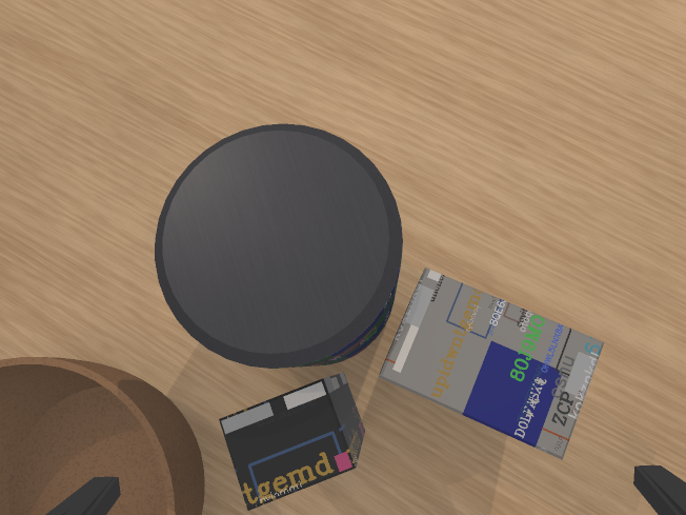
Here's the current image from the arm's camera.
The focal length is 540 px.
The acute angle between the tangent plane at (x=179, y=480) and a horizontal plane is 89°.
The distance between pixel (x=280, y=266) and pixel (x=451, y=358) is 5.9 cm.
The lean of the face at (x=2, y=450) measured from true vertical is 20°.
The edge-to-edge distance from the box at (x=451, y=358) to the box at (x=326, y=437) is 1.6 cm.
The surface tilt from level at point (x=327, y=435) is 0°.
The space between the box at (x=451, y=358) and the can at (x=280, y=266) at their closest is 0.6 cm.
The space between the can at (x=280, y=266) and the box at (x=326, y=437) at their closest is 0.5 cm.
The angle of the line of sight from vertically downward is 12°.
